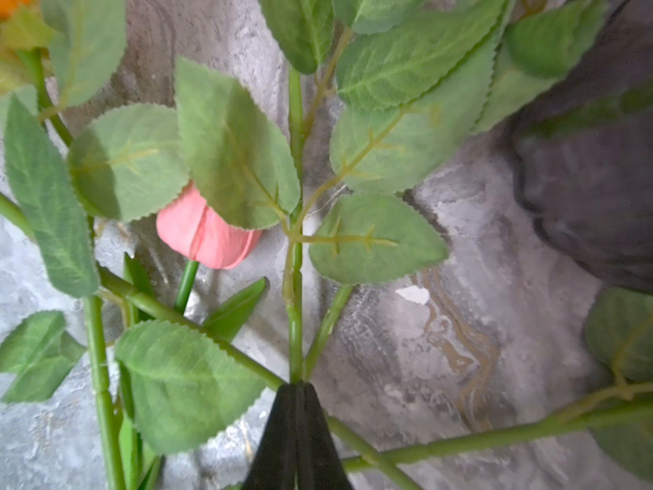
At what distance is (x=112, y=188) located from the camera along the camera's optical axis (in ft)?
0.26

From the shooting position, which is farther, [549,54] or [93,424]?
[93,424]

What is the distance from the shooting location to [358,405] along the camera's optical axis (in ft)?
0.38

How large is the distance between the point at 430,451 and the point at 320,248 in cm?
9.0

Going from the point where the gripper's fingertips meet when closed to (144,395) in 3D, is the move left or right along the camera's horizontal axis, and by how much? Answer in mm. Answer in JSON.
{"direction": "left", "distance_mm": 42}

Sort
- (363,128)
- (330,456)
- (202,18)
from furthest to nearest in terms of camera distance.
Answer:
(202,18) → (363,128) → (330,456)

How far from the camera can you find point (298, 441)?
67mm

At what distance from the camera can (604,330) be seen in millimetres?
113

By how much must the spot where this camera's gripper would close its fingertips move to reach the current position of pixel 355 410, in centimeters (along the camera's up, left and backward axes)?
(-1.5, -2.1, -2.1)

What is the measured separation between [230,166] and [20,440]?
164mm

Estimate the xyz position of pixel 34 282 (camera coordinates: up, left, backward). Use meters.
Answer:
(-0.017, 0.136, -0.114)

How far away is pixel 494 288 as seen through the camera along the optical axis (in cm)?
11.7

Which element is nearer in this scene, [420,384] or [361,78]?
[361,78]

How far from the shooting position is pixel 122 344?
7.6 centimetres

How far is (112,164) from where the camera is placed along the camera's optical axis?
3.01 inches

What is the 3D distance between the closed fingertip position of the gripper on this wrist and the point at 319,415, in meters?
0.02

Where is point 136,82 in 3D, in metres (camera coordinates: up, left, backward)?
(0.068, 0.085, -0.114)

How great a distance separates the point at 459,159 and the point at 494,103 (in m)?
0.04

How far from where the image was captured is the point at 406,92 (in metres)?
0.08

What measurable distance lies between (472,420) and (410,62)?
125 mm

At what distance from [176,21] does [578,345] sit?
208 millimetres

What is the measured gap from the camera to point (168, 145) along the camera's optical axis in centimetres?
7.5

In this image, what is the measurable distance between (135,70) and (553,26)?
0.489 feet

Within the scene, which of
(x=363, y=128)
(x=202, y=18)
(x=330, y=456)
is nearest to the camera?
(x=330, y=456)

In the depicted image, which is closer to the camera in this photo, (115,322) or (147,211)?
(147,211)

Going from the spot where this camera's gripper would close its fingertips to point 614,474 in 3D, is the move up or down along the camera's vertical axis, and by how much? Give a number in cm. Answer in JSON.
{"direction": "down", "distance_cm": 3.2}

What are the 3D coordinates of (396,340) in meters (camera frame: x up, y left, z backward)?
(-0.036, -0.028, -0.117)
